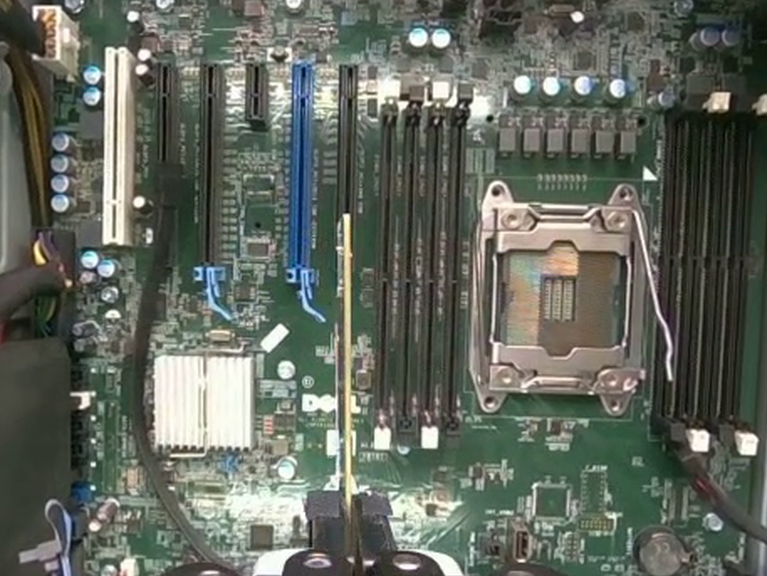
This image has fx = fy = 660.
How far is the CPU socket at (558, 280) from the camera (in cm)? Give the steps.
True size ≈ 8.3 cm
Edges: (555, 393), (560, 205)
Size in the image = √((560 - 555)² + (393 - 205)²) = 188 px
Depth = focal length · true size / size in the image = 660 · 8.3 / 188 = 29.1 cm
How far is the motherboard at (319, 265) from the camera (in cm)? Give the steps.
True size ≈ 30.3 cm
Edges: (81, 261), (762, 275)
Size in the image = √((762 - 81)² + (275 - 261)²) = 681 px
Depth = focal length · true size / size in the image = 660 · 30.3 / 681 = 29.4 cm
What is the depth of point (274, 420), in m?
0.304
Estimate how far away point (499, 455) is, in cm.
30.0
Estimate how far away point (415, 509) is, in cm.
30.3
